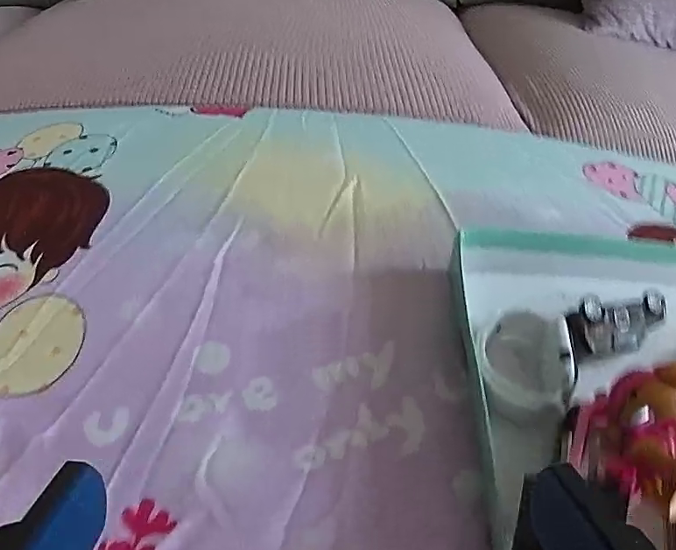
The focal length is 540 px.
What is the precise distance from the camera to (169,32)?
1.927 ft

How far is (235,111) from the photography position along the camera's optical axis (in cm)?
44.3

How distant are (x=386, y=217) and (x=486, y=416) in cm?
16.2

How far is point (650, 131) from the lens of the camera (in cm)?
52.2

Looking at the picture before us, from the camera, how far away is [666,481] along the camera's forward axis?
0.153 meters

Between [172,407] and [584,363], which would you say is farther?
[584,363]

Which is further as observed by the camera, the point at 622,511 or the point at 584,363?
the point at 584,363

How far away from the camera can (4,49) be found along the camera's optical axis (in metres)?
0.590

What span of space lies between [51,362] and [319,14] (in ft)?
1.889

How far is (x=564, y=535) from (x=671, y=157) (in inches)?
21.84

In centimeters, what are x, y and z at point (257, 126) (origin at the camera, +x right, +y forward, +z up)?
(-6.3, 41.5, 11.9)

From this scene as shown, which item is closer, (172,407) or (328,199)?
(172,407)

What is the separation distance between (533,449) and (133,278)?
0.227 m

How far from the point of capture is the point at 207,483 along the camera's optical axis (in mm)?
208

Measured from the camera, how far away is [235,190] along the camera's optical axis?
34.6cm

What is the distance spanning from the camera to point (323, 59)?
0.543m

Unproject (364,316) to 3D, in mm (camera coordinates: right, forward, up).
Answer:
(14, 281, -22)

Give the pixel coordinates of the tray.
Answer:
[470,329]
